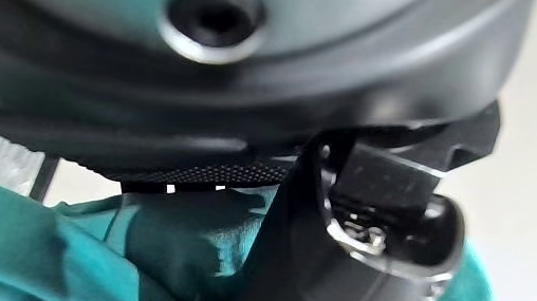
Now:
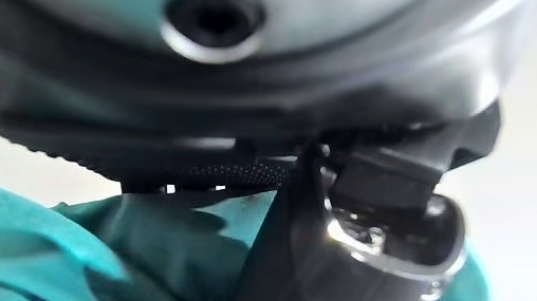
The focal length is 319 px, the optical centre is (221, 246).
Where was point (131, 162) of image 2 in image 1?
on the gripper
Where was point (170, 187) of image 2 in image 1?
moved
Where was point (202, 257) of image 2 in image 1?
moved
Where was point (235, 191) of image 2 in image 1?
moved
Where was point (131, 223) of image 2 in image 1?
moved
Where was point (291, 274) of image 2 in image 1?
on the gripper
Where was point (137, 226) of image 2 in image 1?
moved
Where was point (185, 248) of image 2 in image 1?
moved
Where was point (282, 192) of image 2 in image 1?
on the gripper
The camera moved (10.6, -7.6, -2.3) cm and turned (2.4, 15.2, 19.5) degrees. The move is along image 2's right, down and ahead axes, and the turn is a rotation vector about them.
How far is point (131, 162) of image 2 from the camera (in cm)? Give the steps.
Same point in image 1: it moves with the camera, so can't triangulate
Depth ≈ 7.1 cm
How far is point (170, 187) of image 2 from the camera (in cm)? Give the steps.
Same point in image 1: it moved, so can't triangulate
Depth ≈ 9.2 cm
